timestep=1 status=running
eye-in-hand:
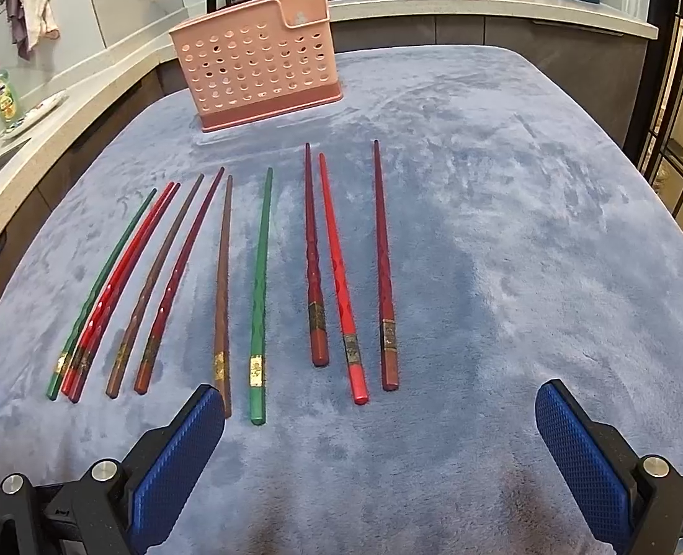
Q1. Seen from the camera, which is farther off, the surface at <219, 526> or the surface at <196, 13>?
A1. The surface at <196, 13>

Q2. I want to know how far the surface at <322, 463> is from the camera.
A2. 16.9 cm

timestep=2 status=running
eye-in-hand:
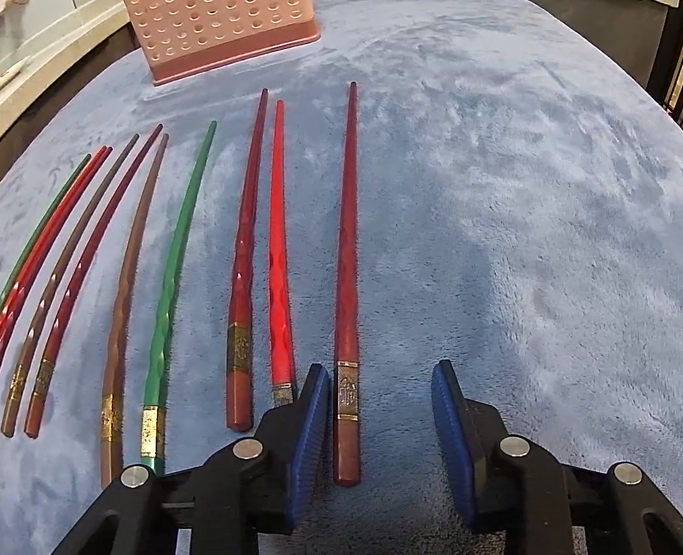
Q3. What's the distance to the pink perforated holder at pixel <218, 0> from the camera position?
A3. 28.0 cm

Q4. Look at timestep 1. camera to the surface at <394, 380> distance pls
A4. 18.8 cm

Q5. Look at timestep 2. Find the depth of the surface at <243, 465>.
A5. 7.2 cm

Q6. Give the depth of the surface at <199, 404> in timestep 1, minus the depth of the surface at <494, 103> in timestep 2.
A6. -11.2 cm

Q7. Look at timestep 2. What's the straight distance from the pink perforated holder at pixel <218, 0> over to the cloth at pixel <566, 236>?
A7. 35.1 cm

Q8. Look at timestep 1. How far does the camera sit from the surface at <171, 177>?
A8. 38.4 cm

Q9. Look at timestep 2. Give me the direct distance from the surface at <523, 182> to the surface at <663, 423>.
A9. 12.6 cm

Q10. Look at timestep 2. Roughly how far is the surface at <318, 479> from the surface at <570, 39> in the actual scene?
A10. 43.4 cm

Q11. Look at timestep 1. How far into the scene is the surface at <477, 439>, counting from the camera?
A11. 16.2 cm

